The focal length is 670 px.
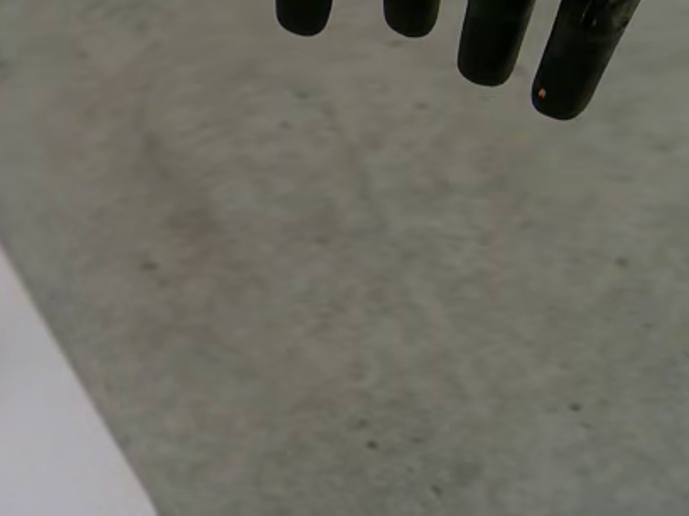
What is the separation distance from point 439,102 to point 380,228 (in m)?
0.110

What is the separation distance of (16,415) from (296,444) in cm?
24.3

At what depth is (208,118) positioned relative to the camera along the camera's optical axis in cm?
52.9

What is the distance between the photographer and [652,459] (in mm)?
611

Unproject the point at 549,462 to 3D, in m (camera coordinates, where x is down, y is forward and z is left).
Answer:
(0.183, 0.608, -0.181)

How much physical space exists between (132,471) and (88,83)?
34.5 centimetres

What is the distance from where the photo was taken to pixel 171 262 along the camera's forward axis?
0.553 m

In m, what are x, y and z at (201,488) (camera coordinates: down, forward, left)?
(0.213, 0.601, 0.132)

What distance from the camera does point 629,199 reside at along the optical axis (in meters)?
0.559

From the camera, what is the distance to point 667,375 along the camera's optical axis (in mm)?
594

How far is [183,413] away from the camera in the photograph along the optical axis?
0.584 meters

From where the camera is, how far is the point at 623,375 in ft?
1.945

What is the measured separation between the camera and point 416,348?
579 mm

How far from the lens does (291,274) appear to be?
0.560 m

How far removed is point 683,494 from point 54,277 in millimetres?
589

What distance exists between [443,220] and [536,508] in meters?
0.282

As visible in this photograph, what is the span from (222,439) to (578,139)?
0.394 metres

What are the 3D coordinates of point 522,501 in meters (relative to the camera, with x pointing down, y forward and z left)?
(0.221, 0.616, -0.160)
